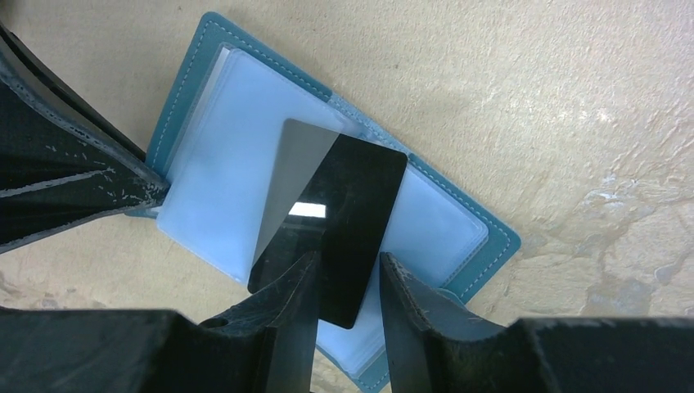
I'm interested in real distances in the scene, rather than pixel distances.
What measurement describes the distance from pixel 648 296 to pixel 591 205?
4.6cm

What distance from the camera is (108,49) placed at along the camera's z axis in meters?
0.174

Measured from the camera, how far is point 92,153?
0.128m

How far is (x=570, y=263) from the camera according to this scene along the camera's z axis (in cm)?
15.1

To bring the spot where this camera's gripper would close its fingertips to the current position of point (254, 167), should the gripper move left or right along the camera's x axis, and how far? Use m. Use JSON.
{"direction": "left", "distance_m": 0.042}

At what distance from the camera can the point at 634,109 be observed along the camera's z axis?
5.30 inches

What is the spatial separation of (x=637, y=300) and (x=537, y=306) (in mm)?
40

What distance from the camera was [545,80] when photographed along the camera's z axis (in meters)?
0.139

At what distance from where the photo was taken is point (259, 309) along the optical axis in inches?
3.26

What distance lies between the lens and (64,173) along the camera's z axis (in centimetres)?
12.5

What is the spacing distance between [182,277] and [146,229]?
0.106 feet

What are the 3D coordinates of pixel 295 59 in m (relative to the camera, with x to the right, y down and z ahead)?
(-0.026, -0.063, 0.157)

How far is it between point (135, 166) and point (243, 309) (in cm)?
9.6

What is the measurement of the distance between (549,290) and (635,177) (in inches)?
2.25

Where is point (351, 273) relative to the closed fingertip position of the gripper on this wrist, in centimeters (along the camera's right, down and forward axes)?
(0.1, 0.6, 1.0)

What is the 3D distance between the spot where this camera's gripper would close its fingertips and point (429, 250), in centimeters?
3.5

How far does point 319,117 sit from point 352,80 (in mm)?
23

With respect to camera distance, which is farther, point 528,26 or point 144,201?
point 144,201

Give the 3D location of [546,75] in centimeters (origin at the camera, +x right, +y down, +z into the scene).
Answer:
(7.6, -4.9, 13.8)

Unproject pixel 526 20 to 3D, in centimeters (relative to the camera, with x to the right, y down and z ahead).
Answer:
(6.7, -7.0, 13.6)

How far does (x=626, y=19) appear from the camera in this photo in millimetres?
129

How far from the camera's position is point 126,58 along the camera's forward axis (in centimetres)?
17.3

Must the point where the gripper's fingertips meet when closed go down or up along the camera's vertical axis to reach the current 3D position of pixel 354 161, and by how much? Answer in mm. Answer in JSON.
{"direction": "up", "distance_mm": 43}
